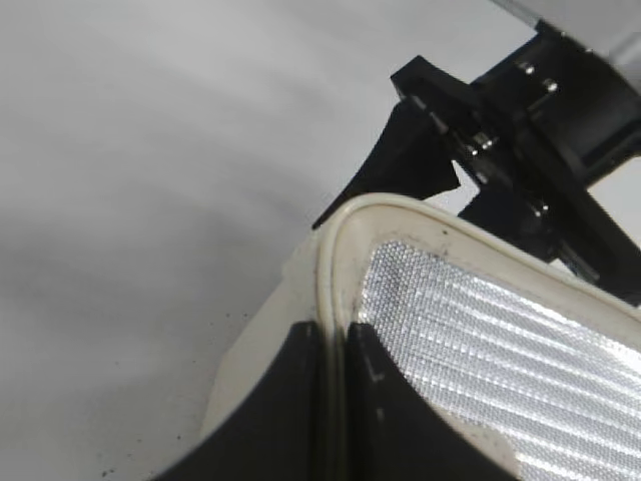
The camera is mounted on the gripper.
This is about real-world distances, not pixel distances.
[request] What's the as-the-crow-flies distance from pixel [253, 419] to pixel [241, 142]? Roughly is fine.
[reply] 208 millimeters
[request] At what distance from the camera does pixel [71, 367] appear? Roughly is fine.
[reply] 209 millimeters
[request] What's the depth to pixel [241, 142]? Roughly is fine.
[reply] 268 millimeters
[request] What's the z-distance of pixel [91, 57] from the camera? Roughly is fine.
[reply] 255 millimeters
[request] Now find how far pixel [91, 57] is from pixel [212, 90]. Roughly is fine.
[reply] 62 millimeters
[request] How far away from the viewer does pixel [161, 420] sit? Roughly is fine.
[reply] 215 millimeters
[request] Am I right that pixel [49, 269] is closer to the camera than pixel [212, 90], or not?
[reply] yes
